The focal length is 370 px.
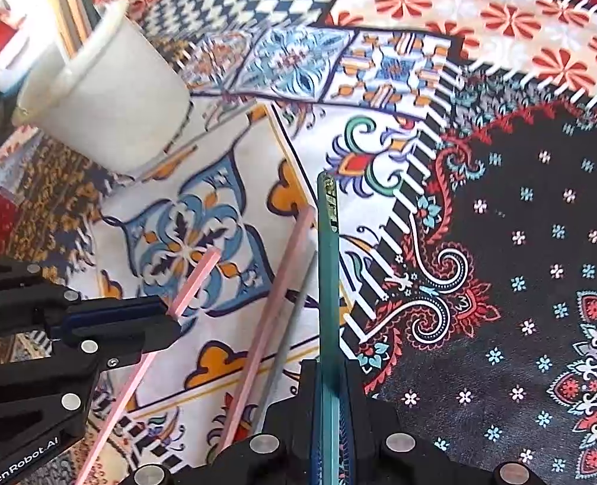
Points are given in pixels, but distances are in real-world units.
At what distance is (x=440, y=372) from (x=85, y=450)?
0.727ft

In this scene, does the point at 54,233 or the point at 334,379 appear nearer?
the point at 334,379

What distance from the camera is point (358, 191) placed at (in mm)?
171

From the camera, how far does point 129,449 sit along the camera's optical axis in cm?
17.0

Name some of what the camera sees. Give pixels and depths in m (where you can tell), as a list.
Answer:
- cup [109, 92]: 0.175 m
- teal chopstick [329, 270]

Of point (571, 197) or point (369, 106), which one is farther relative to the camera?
point (369, 106)

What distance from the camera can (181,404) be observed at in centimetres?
16.8

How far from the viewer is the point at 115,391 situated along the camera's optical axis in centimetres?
18.6

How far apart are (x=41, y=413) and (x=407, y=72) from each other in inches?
9.04

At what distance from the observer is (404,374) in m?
0.138

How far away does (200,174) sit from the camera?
0.209 meters

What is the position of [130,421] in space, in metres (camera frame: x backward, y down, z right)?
(-0.176, 0.099, -0.099)

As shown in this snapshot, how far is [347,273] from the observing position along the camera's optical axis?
0.525 feet

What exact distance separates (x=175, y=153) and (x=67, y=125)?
0.074m

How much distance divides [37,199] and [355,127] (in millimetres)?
300

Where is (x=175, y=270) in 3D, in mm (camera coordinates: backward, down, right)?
(-194, 14, -68)

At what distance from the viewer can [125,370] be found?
0.616ft
